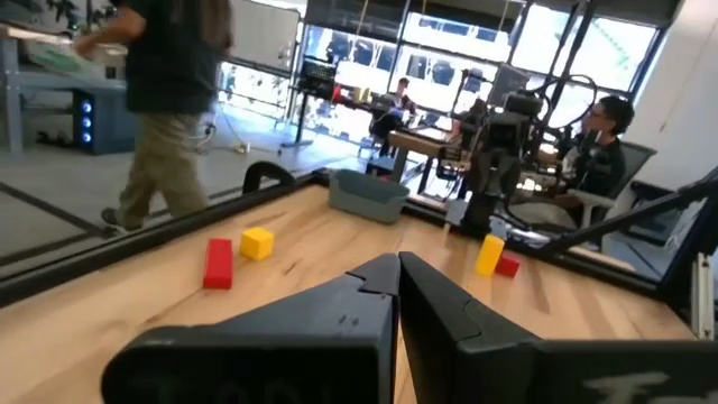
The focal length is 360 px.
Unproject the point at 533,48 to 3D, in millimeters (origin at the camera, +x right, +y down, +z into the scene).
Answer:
(1836, -1685, 3878)

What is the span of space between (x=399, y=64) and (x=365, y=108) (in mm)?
752

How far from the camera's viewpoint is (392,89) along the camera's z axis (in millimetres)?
4339

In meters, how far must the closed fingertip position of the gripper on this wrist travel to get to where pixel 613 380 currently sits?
0.075

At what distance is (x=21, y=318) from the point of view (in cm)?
29.3

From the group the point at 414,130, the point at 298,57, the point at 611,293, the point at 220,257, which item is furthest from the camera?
the point at 298,57

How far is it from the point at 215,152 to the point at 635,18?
448.6cm

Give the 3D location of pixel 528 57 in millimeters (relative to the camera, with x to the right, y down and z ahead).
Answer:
(1797, -1597, 3900)

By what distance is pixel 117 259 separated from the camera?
391 millimetres

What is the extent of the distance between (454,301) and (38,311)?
0.379 meters

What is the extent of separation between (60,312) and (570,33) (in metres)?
4.564

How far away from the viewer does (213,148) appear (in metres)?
3.839

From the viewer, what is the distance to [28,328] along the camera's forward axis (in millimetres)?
286

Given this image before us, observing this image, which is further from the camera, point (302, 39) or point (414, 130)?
point (302, 39)

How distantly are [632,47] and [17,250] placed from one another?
511.7 cm

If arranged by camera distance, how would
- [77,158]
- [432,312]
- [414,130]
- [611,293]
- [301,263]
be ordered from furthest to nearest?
[77,158], [414,130], [611,293], [301,263], [432,312]

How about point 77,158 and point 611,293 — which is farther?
point 77,158

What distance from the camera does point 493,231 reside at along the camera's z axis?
0.737m

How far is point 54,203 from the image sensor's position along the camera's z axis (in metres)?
2.100

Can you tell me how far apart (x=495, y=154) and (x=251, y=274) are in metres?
0.394

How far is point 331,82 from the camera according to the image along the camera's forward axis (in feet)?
14.022

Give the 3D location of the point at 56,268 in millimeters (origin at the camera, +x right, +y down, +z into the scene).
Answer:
(-286, 59, 336)

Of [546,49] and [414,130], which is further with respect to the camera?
[546,49]

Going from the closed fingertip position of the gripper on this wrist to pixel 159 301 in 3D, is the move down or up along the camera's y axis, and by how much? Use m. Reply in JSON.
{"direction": "down", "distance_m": 0.074}

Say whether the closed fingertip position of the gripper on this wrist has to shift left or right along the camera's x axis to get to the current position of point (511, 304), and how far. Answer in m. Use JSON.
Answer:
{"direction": "right", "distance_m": 0.201}

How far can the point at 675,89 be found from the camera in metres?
3.535

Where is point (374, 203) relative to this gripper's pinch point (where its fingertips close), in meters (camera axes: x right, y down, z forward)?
(0.012, -0.023, 0.582)
